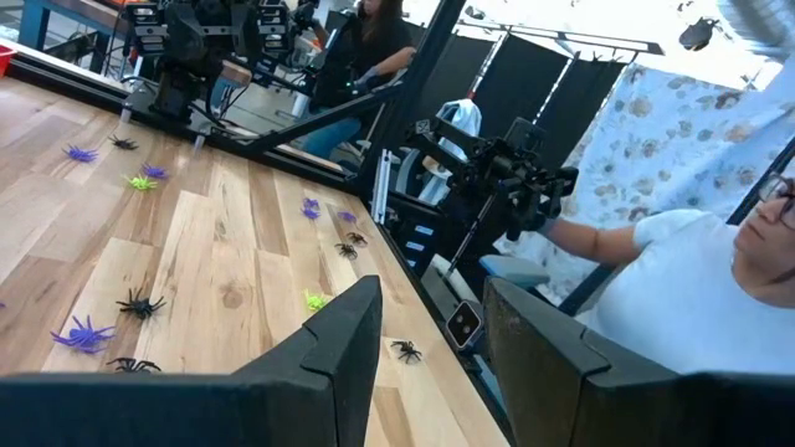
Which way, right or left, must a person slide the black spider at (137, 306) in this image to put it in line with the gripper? right
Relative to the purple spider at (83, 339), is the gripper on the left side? No.
